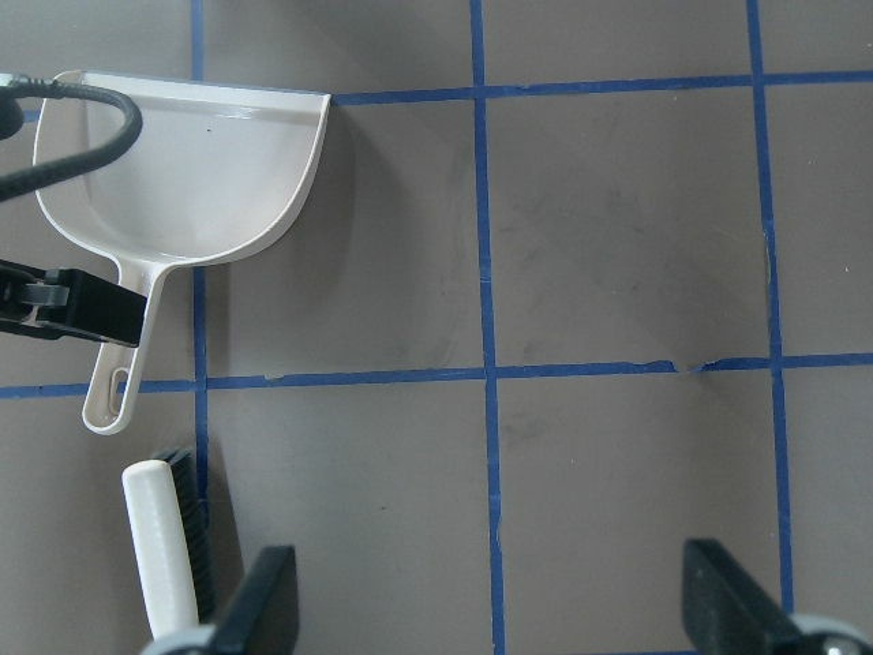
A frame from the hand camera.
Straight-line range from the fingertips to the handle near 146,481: 39.9 cm.
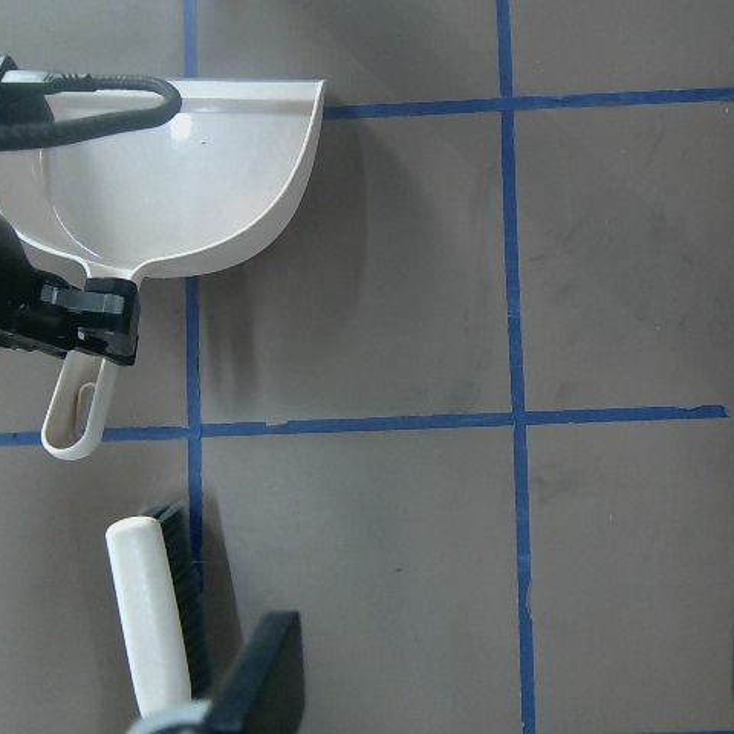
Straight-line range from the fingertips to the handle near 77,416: 38.8 cm.
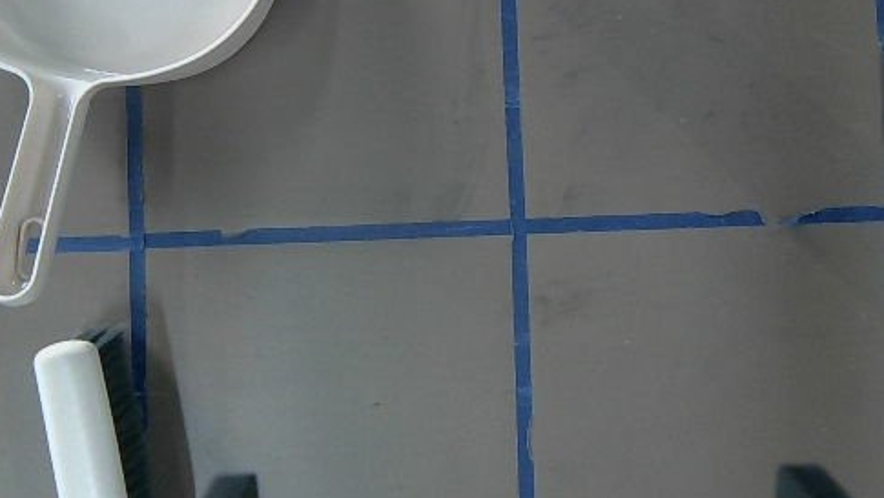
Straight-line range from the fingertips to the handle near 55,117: 43.7 cm.
